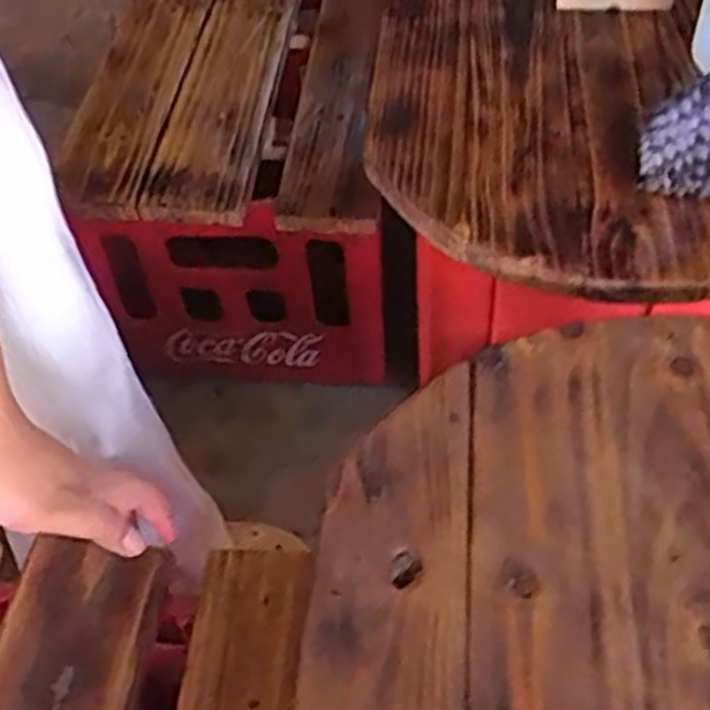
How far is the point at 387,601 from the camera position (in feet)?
1.385

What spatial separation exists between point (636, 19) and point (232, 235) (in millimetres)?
385

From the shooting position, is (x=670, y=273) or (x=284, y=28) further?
(x=284, y=28)

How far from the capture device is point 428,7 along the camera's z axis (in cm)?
71.1

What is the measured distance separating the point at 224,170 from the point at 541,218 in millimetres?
293

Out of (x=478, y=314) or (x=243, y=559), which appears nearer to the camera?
(x=243, y=559)

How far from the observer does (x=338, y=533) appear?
44.3 centimetres

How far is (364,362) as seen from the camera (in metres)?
0.898

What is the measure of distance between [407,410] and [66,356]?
21.1 centimetres

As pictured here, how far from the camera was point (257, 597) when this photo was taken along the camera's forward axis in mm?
521

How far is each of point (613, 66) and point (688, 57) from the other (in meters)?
0.058

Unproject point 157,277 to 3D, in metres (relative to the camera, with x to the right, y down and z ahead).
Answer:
(-0.184, -0.074, 0.827)

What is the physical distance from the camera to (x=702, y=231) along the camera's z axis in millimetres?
553

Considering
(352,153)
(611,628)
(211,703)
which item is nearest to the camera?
(611,628)

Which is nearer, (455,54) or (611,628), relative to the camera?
(611,628)

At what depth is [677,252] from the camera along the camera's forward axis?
545mm

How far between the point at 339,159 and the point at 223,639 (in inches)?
15.87

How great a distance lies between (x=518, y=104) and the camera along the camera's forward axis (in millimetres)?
630

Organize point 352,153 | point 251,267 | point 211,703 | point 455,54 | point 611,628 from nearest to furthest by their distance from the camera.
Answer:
point 611,628
point 211,703
point 455,54
point 352,153
point 251,267

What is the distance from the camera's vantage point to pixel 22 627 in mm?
515

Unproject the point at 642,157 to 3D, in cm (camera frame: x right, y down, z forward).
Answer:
(19.3, -13.3, 57.3)

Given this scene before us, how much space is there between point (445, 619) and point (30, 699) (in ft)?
0.774

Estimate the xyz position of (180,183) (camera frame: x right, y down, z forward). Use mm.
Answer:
(-144, -143, 727)
